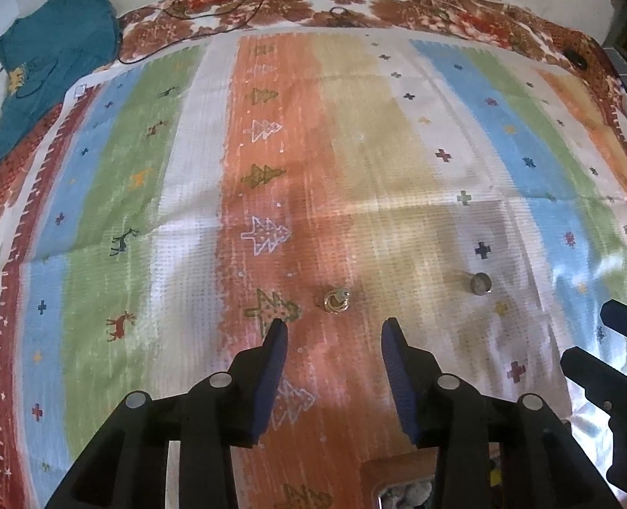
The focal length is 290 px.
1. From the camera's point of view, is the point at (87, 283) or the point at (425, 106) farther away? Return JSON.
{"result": "point at (425, 106)"}
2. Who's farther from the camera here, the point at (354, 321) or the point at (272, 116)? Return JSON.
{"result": "point at (272, 116)"}
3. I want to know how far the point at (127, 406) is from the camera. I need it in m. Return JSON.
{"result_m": 0.065}
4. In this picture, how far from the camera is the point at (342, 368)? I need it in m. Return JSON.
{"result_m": 0.202}
